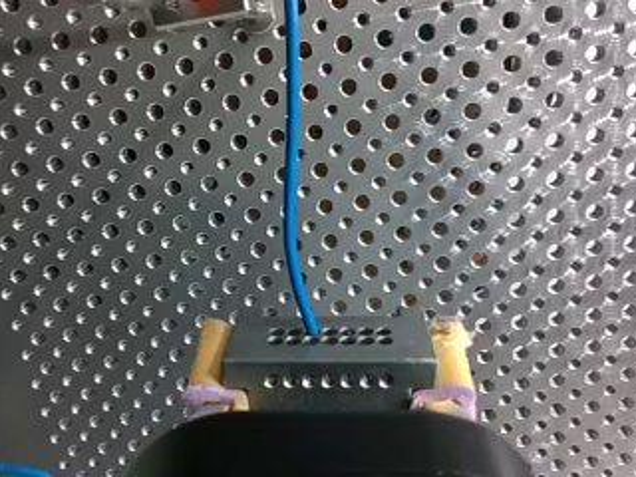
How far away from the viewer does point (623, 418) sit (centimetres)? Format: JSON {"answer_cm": 35}
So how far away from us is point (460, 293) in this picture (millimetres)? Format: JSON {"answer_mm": 334}
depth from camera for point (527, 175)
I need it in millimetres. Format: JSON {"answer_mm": 312}
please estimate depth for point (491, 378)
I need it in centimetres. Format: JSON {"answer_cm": 35}
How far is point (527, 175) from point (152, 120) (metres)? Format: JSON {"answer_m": 0.20}
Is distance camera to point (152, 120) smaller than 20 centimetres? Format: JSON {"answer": false}
